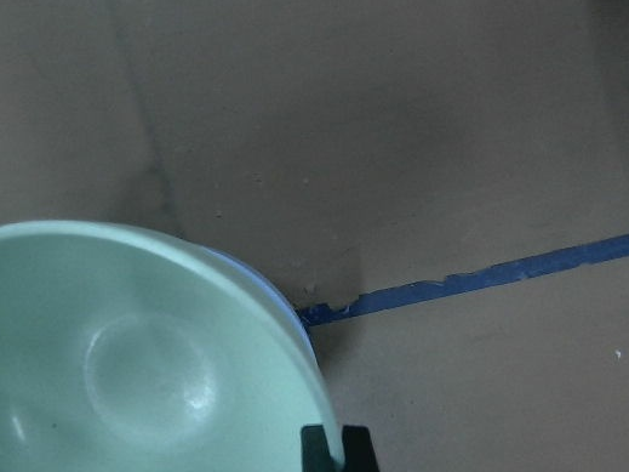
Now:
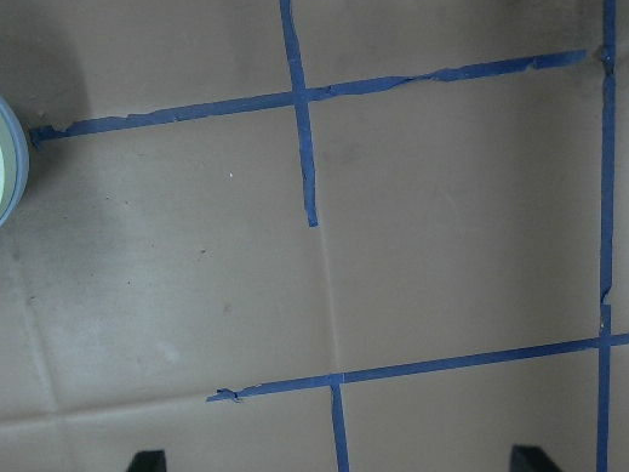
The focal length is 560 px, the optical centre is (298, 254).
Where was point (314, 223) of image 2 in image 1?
out of view
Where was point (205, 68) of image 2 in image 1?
[575, 191]
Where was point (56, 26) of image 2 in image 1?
[332, 156]
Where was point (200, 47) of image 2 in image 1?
[567, 160]
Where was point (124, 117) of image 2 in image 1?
[440, 280]
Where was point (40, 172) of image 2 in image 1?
hidden
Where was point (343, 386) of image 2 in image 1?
out of view
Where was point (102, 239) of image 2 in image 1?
[406, 462]
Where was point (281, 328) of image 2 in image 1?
out of view
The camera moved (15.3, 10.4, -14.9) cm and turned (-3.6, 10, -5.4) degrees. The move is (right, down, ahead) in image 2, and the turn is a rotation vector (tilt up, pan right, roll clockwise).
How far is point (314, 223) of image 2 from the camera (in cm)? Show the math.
Match in image 1: out of view, so can't triangulate
Depth ≈ 45.3 cm
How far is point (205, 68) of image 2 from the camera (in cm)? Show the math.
Match in image 1: (575, 191)
Lens distortion: small
Corrected for the turn = (575, 191) rotated by (3.6, -10, 5.4) degrees = (469, 181)
Disparity in x = 469 - 205 = 264 px
Pixels from centre = 469 - 298 = 171 px
Depth = (focal length * move right - pixels from centre * move ahead) / disparity = (560 * 15.3 - 171 * (-14.9)) / 264 = (8568 - (-2547.9)) / 264 = 11115.9 / 264 = 42.1 cm
